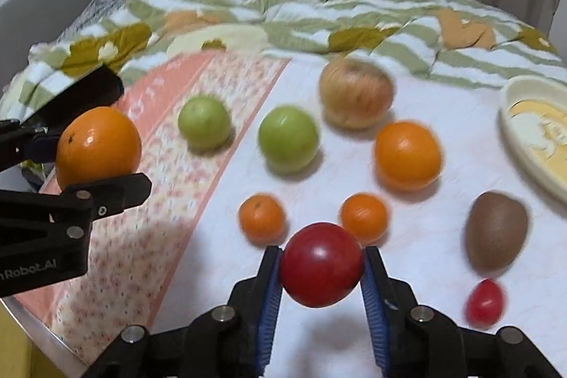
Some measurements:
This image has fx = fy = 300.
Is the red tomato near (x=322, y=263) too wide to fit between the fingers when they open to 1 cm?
yes
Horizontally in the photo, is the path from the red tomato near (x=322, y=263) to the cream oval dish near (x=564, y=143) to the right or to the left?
right
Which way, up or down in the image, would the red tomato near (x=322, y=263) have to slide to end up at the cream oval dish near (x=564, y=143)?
up
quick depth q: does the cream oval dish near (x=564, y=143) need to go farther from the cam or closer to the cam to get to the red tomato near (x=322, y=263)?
closer
